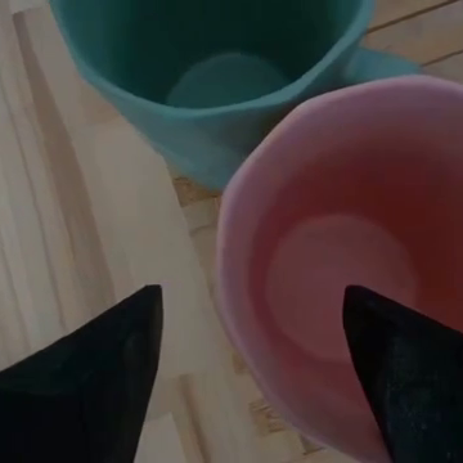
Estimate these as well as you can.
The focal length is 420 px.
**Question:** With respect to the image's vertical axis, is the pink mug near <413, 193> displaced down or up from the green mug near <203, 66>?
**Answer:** Down

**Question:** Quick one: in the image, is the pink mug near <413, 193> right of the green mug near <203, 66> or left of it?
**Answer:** Right

